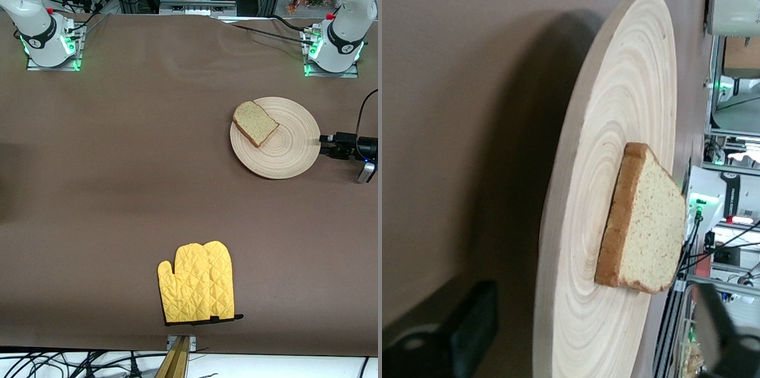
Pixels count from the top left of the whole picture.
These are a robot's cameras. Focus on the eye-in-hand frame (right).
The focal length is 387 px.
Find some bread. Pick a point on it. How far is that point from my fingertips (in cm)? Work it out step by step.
Where the fingertips would meet: at (596, 294), depth ≈ 16.4 cm
Bread: at (643, 224), depth ≈ 32.0 cm
Ahead = object depth - fingertip depth = 32.0 - 16.4 = 15.6 cm
Right of the fingertips ≈ 2.9 cm
Down from the fingertips ≈ 0.1 cm
Total distance = √(ahead² + right² + down²) = √(15.6² + 2.9² + 0.1²) = 15.9 cm
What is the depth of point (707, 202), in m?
1.009
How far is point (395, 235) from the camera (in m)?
0.118
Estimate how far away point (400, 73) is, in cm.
11.2
